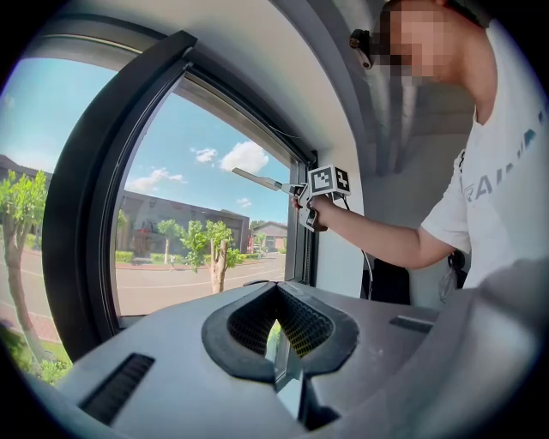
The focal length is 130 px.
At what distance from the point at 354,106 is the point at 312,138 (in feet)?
1.299

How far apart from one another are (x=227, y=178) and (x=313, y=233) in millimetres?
563

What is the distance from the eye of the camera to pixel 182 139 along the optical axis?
0.306 meters

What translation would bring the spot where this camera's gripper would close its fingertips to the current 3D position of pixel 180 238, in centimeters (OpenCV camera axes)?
(-27.5, 0.6, 21.1)

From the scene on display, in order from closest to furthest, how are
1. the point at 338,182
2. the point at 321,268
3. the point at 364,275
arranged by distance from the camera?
the point at 338,182
the point at 321,268
the point at 364,275

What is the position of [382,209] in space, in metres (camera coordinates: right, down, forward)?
(1.309, -0.102, 1.325)

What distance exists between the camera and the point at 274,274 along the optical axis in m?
0.653

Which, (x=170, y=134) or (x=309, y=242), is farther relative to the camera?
(x=309, y=242)

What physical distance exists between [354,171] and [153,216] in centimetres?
92.0

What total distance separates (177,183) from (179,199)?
47mm

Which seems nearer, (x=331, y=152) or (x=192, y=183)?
(x=192, y=183)

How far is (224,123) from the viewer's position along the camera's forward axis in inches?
16.21

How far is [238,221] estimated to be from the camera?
1.602 feet

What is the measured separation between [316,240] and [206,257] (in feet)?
1.975

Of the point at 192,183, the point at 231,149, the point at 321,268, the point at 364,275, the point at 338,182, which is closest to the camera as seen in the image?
the point at 338,182

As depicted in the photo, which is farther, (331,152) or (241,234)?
(331,152)

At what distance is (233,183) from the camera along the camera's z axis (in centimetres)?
46.8

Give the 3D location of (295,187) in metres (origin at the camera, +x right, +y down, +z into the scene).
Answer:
(0.058, -0.086, 0.355)

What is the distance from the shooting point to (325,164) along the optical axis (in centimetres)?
79.6

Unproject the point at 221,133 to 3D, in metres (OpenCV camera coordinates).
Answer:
(-0.195, -0.312, 0.410)

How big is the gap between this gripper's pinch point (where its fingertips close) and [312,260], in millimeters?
691

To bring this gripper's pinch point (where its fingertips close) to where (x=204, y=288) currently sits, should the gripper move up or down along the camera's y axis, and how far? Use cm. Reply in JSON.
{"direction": "down", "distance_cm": 17.7}

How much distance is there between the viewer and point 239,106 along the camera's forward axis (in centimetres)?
39.3

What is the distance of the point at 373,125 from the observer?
0.728 metres

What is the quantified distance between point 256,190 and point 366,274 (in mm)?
1184

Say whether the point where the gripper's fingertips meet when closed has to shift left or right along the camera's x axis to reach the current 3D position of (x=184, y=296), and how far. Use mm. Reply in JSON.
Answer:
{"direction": "left", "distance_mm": 278}

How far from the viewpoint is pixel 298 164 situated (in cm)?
84.2
